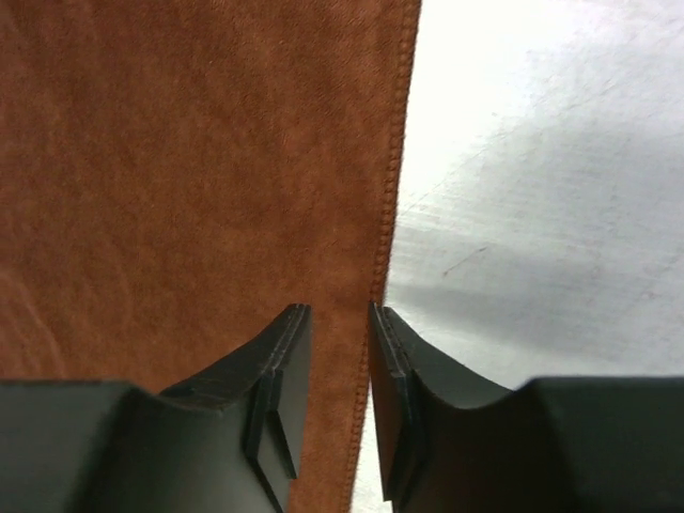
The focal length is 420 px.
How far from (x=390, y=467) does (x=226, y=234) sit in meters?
0.151

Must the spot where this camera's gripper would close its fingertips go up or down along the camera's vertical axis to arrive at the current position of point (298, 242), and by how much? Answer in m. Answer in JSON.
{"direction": "up", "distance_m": 0.025}

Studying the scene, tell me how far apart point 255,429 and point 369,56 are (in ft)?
0.493

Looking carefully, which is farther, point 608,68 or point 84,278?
point 84,278

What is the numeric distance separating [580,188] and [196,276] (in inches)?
7.28

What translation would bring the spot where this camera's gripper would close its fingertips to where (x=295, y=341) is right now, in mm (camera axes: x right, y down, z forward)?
(-8, 3, -44)

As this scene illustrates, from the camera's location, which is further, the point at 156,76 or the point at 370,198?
the point at 156,76

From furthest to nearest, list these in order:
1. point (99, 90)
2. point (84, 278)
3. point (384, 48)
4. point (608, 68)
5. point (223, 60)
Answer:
point (84, 278) > point (99, 90) > point (223, 60) > point (384, 48) > point (608, 68)

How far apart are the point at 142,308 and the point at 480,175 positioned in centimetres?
19.8

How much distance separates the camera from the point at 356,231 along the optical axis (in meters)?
0.188

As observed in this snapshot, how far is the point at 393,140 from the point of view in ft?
0.566

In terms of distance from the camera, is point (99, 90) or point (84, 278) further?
point (84, 278)

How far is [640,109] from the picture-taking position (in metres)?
0.144

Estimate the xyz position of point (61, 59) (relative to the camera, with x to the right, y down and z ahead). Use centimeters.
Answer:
(-14.8, -10.4, 22.2)

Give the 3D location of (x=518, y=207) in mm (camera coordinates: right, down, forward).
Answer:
(70, -18, 164)

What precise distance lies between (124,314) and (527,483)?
0.261 meters

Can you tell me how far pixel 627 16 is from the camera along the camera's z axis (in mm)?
140

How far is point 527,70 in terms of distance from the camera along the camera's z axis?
0.153 metres

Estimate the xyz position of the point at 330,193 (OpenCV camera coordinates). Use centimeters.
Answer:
(-0.4, -2.7, 18.8)

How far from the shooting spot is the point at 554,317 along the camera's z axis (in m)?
0.169

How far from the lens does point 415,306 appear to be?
187 mm

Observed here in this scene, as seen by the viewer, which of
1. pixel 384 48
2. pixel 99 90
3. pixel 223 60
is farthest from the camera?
pixel 99 90

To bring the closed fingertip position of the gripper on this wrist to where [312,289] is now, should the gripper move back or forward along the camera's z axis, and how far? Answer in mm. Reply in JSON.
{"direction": "forward", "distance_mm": 54}

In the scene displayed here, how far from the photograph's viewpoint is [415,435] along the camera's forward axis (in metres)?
0.065

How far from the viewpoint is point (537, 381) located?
0.110 ft

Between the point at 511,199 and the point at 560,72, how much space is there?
0.157 ft

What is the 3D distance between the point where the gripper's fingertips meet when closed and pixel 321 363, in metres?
0.072
